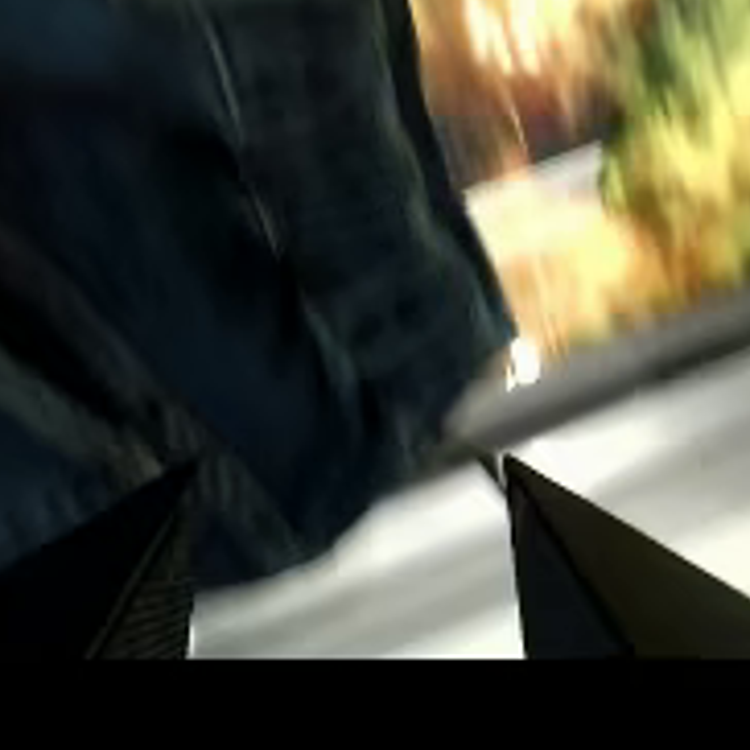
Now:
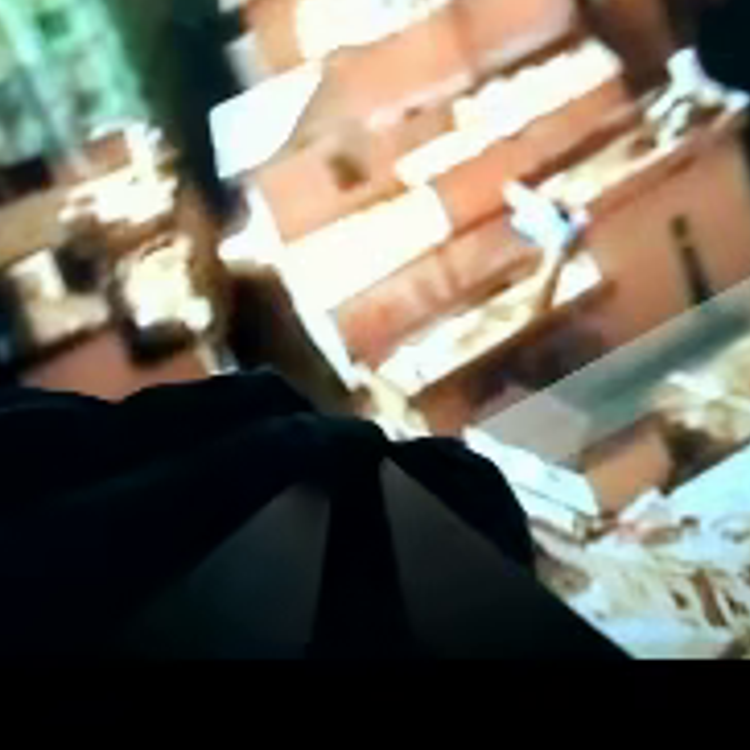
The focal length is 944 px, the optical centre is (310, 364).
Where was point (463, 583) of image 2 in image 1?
on the gripper
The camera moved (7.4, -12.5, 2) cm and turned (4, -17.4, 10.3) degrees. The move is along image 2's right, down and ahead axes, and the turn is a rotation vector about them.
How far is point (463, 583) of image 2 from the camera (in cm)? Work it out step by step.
Match in image 1: it moves with the camera, so can't triangulate
Depth by eye: about 11.7 cm
